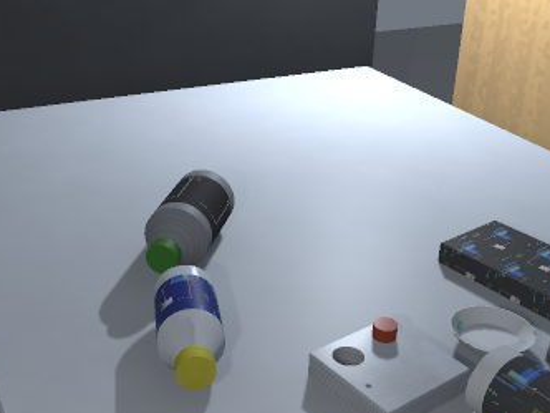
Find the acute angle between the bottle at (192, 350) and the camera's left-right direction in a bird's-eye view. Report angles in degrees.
~80°.
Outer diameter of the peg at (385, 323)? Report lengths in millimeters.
~19 mm.
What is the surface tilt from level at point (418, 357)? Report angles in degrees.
~0°.
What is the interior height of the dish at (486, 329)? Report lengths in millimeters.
~11 mm.
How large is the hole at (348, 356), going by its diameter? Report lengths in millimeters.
~25 mm.
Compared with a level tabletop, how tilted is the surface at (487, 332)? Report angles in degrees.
~1°.
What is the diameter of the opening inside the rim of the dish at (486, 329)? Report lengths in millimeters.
~67 mm.
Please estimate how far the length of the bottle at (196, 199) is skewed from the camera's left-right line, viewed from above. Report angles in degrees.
~78°.
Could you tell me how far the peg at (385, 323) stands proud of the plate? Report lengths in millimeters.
~11 mm.
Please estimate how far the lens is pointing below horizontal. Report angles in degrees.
~26°.
